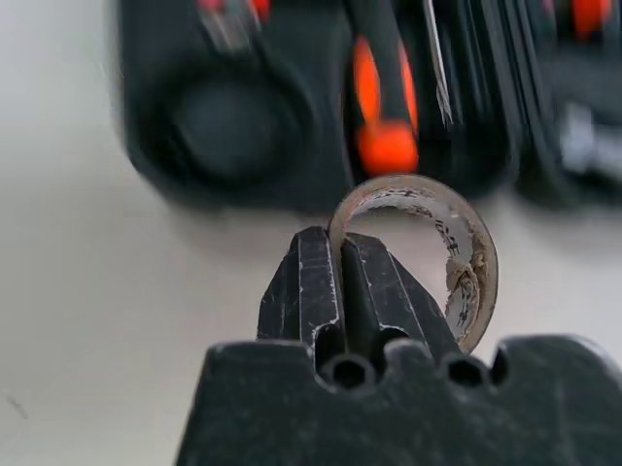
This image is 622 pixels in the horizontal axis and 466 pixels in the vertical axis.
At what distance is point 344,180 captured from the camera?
130mm

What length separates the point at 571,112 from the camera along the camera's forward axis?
0.15 meters

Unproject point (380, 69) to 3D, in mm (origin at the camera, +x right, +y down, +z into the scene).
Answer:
(27, -60, 143)

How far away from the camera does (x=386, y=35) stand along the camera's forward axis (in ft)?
0.48

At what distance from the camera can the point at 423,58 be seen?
0.15m

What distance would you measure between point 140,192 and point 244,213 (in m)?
0.04

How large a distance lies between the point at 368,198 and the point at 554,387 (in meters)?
0.07

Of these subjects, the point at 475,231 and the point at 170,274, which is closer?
the point at 475,231

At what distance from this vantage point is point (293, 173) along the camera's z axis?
0.13m

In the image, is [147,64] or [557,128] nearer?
[147,64]

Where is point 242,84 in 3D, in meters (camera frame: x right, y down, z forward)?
(-0.023, -0.051, 0.135)

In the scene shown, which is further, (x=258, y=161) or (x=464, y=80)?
(x=464, y=80)

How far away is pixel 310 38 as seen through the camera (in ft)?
0.47

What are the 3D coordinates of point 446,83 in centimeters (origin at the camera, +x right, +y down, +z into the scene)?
(5.6, -5.9, 15.3)

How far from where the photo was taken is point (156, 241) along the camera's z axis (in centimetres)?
13.3

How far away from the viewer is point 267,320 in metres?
0.07

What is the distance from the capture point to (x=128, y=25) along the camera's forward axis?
0.427 ft

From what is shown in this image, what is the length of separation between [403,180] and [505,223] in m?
0.07

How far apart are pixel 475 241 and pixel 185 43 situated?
0.12 m

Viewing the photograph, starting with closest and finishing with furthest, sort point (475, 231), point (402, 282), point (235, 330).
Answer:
point (402, 282) < point (475, 231) < point (235, 330)

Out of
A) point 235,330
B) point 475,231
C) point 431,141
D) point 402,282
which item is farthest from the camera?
point 431,141

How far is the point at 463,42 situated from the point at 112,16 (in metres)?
0.14

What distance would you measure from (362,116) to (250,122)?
4.1cm
